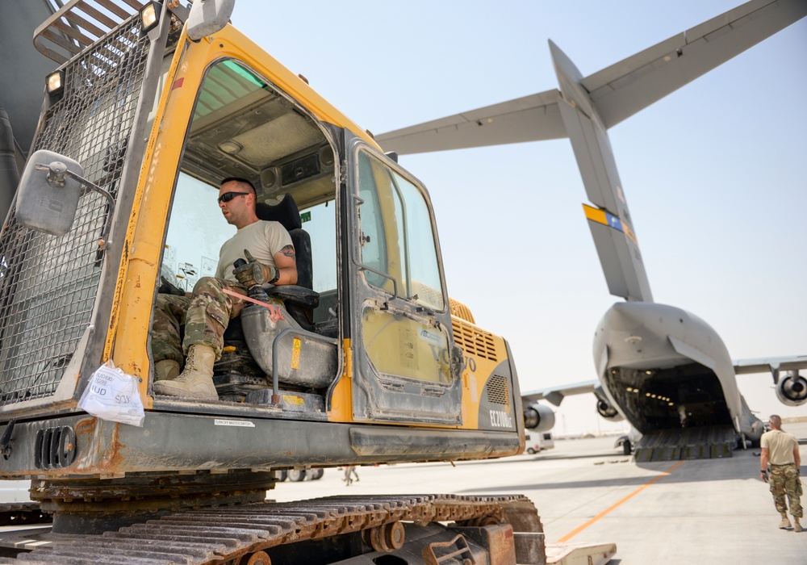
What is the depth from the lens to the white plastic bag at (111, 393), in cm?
201.6
